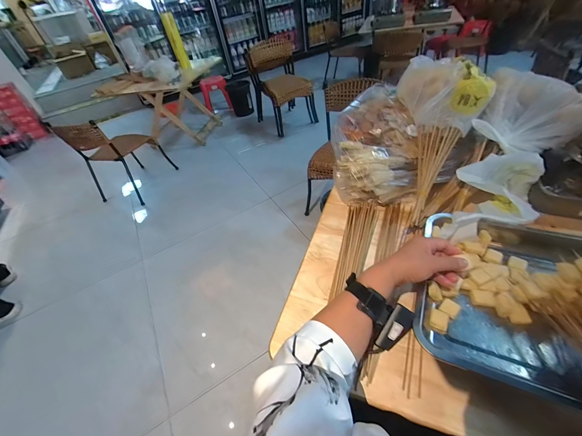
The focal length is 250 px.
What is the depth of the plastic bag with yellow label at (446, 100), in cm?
58.3
